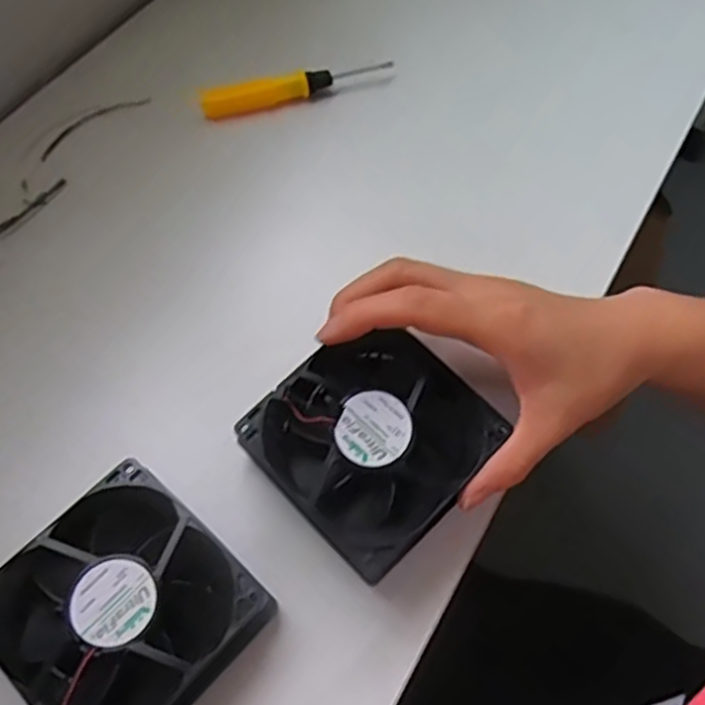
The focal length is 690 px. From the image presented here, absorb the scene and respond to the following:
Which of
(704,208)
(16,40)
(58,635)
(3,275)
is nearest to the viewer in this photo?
(58,635)

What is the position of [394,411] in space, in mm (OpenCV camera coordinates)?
(19, 27, 316)

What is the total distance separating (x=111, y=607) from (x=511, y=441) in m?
0.18

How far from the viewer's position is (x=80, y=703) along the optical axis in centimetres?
27.3

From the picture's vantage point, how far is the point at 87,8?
2.104ft

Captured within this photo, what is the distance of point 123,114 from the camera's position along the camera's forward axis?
462 millimetres

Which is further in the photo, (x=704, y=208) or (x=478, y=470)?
(x=704, y=208)

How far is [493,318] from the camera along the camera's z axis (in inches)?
11.74

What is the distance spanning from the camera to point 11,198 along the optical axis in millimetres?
429

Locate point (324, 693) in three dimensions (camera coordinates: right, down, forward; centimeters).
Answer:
(-1.2, 14.9, 30.4)

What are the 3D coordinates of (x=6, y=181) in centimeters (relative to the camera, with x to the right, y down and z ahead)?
(-21.7, -10.7, 43.5)

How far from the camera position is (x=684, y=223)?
1.54 metres

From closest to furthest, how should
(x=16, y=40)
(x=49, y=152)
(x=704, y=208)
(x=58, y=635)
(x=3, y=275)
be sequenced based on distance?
(x=58, y=635), (x=3, y=275), (x=49, y=152), (x=16, y=40), (x=704, y=208)

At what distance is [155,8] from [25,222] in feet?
1.09

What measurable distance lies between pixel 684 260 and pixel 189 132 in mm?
1382

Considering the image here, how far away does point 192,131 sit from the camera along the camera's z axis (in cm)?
46.2

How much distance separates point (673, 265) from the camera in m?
1.52

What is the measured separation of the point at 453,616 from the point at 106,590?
1.074 feet

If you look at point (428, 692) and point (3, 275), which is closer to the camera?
point (3, 275)

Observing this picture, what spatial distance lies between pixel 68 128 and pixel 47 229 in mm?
79

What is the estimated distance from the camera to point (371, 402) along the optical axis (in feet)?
1.04

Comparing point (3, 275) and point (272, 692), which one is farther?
point (3, 275)
